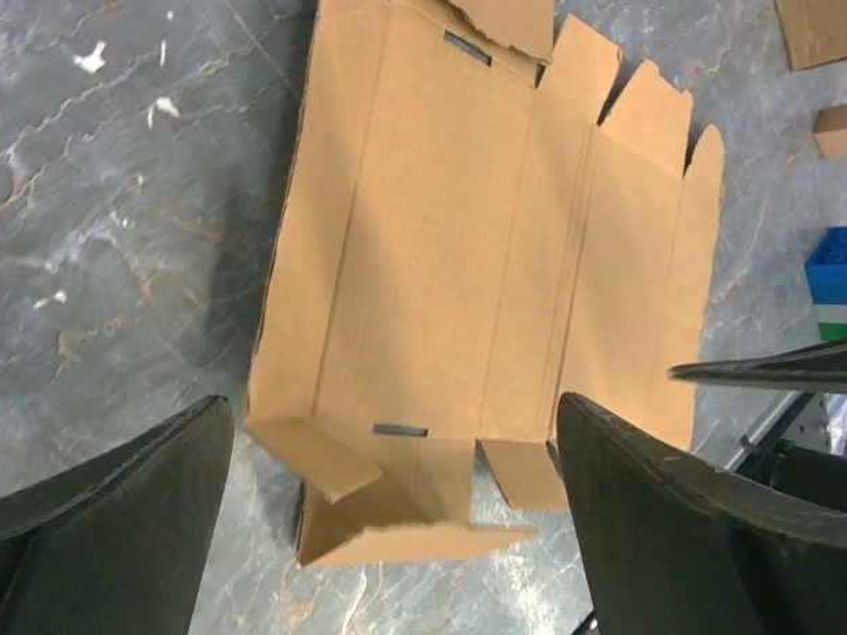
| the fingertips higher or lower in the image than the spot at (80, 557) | higher |
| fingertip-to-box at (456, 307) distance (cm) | 13 |
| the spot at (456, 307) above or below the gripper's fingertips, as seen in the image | above |
